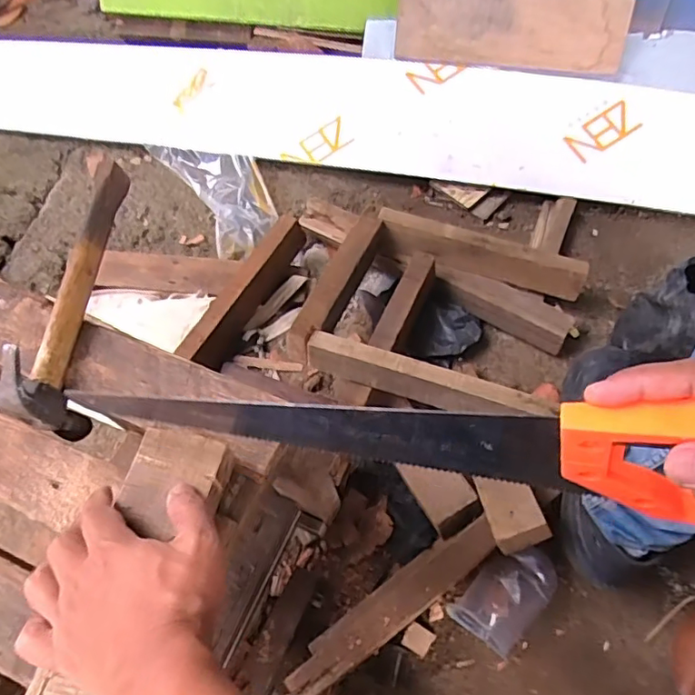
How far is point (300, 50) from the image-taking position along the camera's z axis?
1.079 m

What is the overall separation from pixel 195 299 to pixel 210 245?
151mm

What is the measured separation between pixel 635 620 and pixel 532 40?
3.168 ft

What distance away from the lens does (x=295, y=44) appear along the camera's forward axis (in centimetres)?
108.7

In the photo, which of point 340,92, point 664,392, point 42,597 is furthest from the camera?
point 340,92

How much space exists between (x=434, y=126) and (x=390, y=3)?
0.900 ft

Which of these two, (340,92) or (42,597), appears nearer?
(42,597)

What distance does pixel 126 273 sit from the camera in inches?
38.17

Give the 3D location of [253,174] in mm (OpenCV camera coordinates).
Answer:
(-166, -307, 1031)

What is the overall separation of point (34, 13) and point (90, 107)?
0.336 metres

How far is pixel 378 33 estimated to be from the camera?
104.7 cm

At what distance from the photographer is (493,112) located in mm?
1020

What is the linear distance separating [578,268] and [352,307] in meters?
0.369

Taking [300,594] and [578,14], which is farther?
[578,14]

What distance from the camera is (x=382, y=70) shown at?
3.465 feet

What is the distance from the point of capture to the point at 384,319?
31.50 inches

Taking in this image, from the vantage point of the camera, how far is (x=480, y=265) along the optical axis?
2.836ft

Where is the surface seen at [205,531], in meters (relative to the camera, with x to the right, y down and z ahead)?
(-0.082, 0.108, 0.332)

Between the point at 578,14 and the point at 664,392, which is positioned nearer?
the point at 664,392

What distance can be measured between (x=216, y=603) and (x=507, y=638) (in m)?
0.499

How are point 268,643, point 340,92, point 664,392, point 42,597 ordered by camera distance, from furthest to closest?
point 340,92 > point 268,643 > point 42,597 > point 664,392

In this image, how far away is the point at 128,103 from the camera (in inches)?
44.85

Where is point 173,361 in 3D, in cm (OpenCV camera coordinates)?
(-14.0, 1.2, 46.7)
